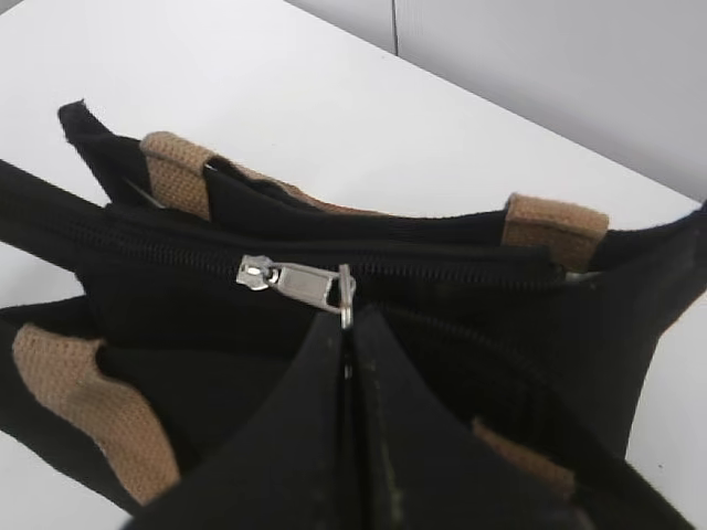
Prompt: Could you estimate how far pixel 476,161 is from the camera?
[A] 1.110 metres
[B] 0.412 metres
[C] 0.251 metres
[D] 0.677 metres
Response: [B]

Prompt: depth of pixel 428,45
[A] 3.572 metres
[B] 0.936 metres
[C] 1.828 metres
[D] 0.479 metres
Response: [D]

Prompt: How far from the camera would you say pixel 134,199 is?
[A] 0.373 metres
[B] 0.189 metres
Response: [B]

Prompt: how about pixel 549,148, is it farther than 0.16 metres from the camera
[A] Yes
[B] No
Response: [A]

